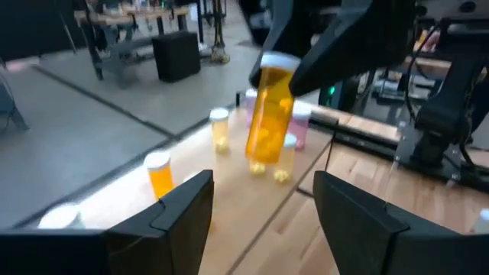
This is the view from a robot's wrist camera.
Q: Which edge of the image, right or left, is the gripper closer to than the pink bottle at pixel [301, 113] is?
A: Left.
Q: From the camera's view, which side of the gripper, left or right, is the same side the white cap at pixel [157, 160] is on?
A: Left.
Q: Suppose a haze effect is added that grows stronger toward the bottom of the picture; which of the pink bottle at pixel [301, 113] or the white cap at pixel [157, 160] looks hazier?
A: The white cap.
Q: Suppose the pink bottle at pixel [301, 113] leans over sideways onto the white cap at pixel [157, 160]. Which side of the pink bottle at pixel [301, 113] should be propped, right or left, camera's view?
A: Left.
